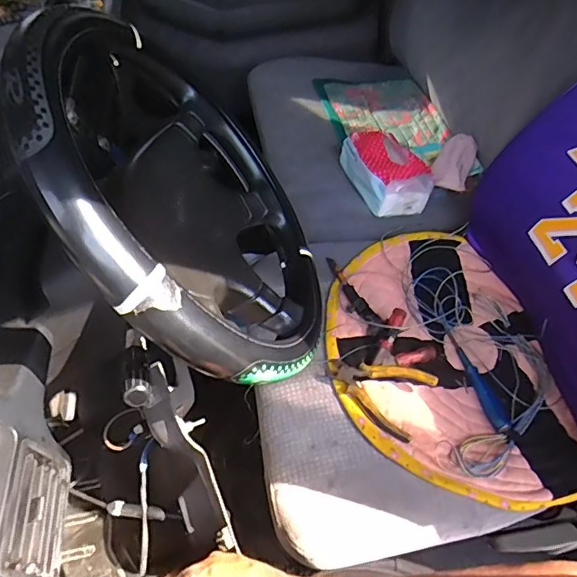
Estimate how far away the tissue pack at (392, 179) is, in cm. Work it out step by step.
Edge pixels: (344, 172), (432, 172)
True size parallel to the image plane: about 17.9 cm
Size in the image = 432 - 344 = 88 px
Focal length: about 500 px
Depth = focal length * true size / size in the image = 500 * 17.9 / 88 = 101.7 cm
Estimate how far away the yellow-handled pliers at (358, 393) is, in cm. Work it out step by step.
Edge pixels: (328, 362), (409, 440)
True size parallel to the image plane: about 16.2 cm
Size in the image = sqrt((409 - 328)^2 + (440 - 362)^2) = 112 px
Depth = focal length * true size / size in the image = 500 * 16.2 / 112 = 72.3 cm
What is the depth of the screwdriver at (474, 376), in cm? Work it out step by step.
Edge pixels: (449, 331), (501, 432)
True size parallel to the image plane: about 17.5 cm
Size in the image = sqrt((501 - 449)^2 + (432 - 331)^2) = 114 px
Depth = focal length * true size / size in the image = 500 * 17.5 / 114 = 76.8 cm
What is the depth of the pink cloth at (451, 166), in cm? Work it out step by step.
Edge pixels: (463, 133), (444, 188)
True size parallel to the image plane: about 12.3 cm
Size in the image = sqrt((463 - 444)^2 + (188 - 133)^2) = 58 px
Depth = focal length * true size / size in the image = 500 * 12.3 / 58 = 106.0 cm
